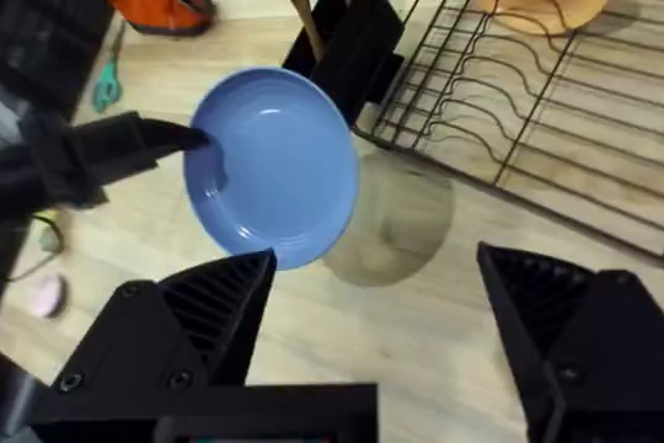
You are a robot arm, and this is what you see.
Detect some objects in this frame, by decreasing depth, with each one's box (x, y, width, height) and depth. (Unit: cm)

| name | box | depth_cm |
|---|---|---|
| teal scissors | [92, 21, 35, 92] | 89.3 |
| pink oval object | [28, 274, 37, 45] | 79.8 |
| black utensil holder | [283, 0, 120, 126] | 52.0 |

